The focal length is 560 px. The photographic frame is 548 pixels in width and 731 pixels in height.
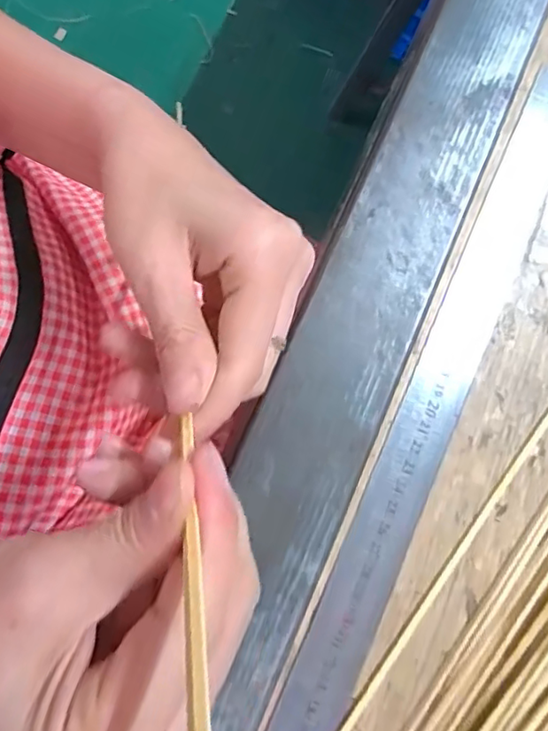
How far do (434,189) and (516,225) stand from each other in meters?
0.048

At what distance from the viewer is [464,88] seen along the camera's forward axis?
29.3cm

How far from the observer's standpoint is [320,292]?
281 millimetres

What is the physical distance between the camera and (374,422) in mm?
290

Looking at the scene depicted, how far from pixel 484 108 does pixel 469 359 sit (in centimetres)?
13.6

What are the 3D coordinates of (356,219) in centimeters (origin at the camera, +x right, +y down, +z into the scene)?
(4.1, -8.1, 28.6)

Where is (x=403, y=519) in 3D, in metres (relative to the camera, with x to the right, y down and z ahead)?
(0.058, 0.064, 0.297)

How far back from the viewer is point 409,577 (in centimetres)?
29.7

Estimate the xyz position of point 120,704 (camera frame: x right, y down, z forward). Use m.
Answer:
(-0.037, 0.074, 0.149)

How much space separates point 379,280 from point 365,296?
11 mm

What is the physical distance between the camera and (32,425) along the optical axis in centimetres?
31.7

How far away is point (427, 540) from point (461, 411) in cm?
6.3

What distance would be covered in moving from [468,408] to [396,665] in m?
0.119

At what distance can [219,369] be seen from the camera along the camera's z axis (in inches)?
7.19

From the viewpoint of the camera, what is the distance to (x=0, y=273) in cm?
29.1

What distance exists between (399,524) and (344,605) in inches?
1.72

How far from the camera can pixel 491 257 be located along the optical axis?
0.300 metres

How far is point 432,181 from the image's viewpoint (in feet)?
0.955
